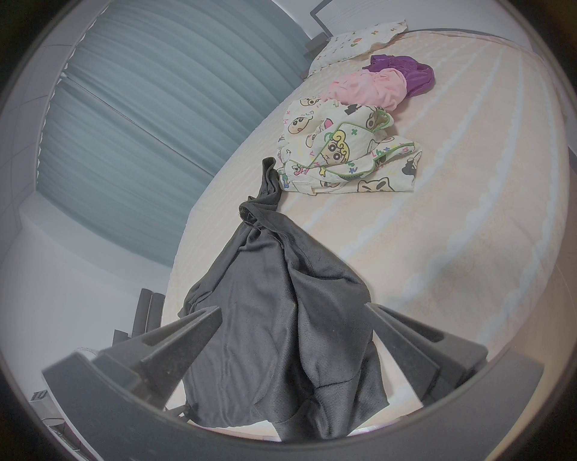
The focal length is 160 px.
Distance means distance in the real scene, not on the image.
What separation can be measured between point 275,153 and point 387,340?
1.674 ft

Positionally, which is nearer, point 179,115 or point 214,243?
point 214,243

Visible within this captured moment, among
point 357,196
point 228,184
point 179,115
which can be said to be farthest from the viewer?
point 179,115

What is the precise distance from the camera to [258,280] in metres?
0.244

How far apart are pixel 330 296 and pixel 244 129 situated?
1.627m

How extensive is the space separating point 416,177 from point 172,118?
5.781ft

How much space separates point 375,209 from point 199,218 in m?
0.925

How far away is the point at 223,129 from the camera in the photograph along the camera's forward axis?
1.244m

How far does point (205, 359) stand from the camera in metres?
0.242

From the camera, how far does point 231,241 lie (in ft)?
1.147

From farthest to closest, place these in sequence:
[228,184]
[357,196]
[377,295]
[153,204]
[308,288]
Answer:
[153,204], [228,184], [357,196], [308,288], [377,295]

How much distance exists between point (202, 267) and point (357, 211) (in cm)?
47.3

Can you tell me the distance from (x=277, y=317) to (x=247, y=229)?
7.74 inches

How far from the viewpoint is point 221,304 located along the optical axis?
11.26 inches

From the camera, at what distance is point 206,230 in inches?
23.58

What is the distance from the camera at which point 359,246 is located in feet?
0.544

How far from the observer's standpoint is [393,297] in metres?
0.119

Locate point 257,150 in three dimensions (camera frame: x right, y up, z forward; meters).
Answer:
(-0.130, 0.351, 0.630)

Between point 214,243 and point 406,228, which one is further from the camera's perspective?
point 214,243

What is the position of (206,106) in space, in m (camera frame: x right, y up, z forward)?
(-0.729, 1.118, 1.064)

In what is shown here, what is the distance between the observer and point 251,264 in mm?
275

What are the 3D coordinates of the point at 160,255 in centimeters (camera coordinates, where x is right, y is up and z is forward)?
(-186.5, -35.6, 187.1)
